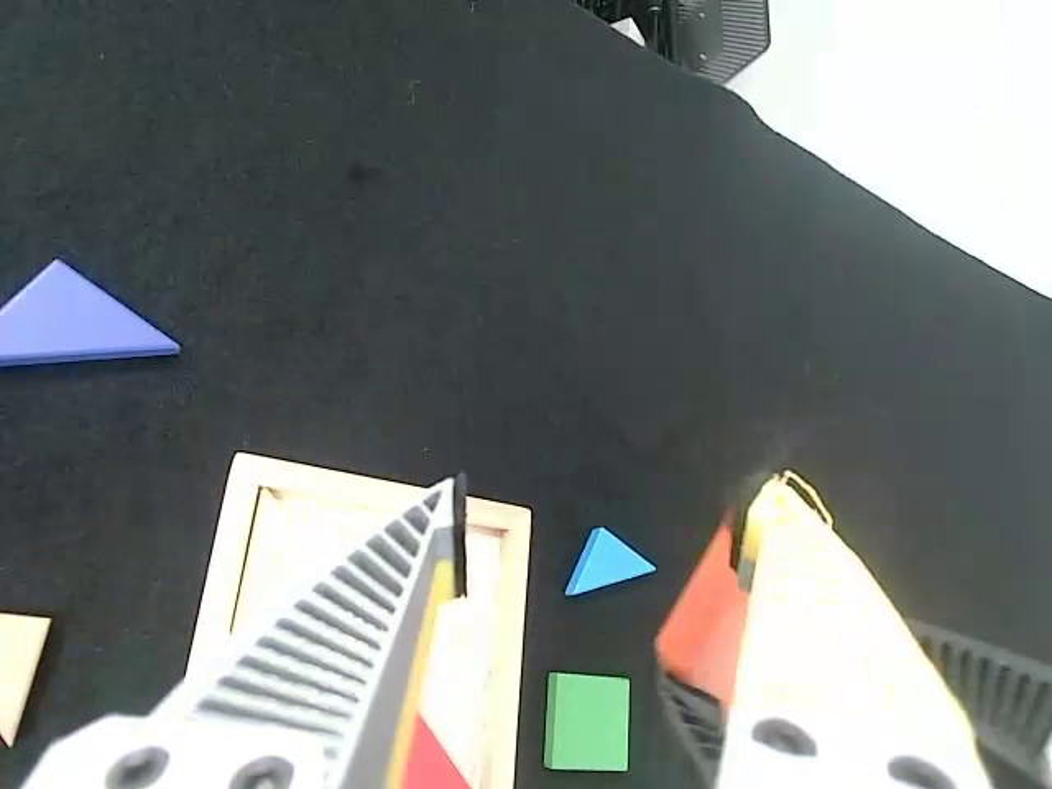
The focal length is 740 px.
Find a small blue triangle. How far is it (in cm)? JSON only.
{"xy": [609, 564], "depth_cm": 34.1}
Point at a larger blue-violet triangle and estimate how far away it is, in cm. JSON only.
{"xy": [74, 321], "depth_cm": 26.0}
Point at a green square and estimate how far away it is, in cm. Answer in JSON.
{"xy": [587, 720], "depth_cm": 30.7}
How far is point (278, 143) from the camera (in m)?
0.33
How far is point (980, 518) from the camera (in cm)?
49.9
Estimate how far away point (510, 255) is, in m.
0.37
